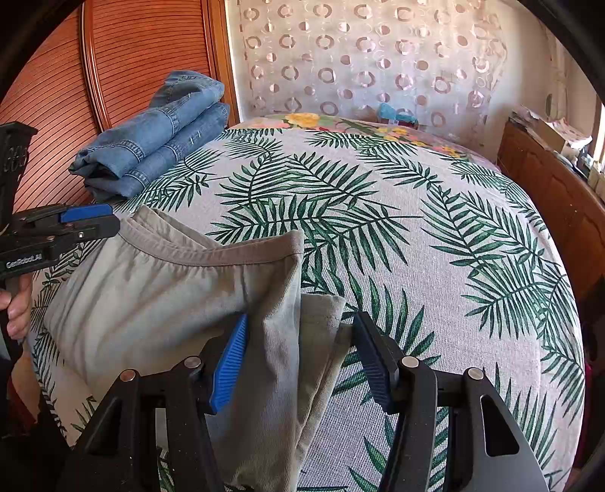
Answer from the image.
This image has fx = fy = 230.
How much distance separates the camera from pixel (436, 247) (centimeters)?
It's 16.8 centimeters away.
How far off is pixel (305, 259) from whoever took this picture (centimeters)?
Depth: 16.4 centimeters.
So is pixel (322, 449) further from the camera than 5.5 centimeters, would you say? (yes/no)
Yes.
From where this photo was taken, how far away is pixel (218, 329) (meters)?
0.118 meters or so.
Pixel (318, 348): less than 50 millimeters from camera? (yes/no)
No.
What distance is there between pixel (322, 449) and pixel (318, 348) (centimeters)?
That's roughly 5.3 centimeters.
